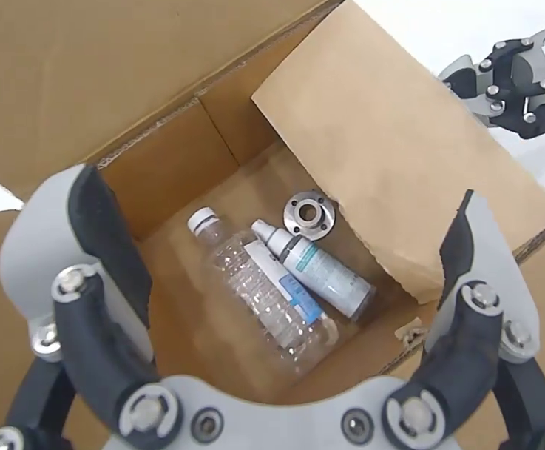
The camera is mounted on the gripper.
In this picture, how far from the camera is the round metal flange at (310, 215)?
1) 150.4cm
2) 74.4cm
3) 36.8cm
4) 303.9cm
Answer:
3
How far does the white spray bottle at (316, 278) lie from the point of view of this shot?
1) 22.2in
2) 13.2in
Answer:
2
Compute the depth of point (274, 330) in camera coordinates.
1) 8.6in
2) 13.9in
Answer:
2
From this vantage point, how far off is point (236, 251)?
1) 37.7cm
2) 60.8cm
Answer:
1
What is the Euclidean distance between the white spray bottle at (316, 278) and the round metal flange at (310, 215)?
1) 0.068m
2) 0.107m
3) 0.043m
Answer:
1
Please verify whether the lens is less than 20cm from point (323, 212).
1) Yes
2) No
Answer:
2
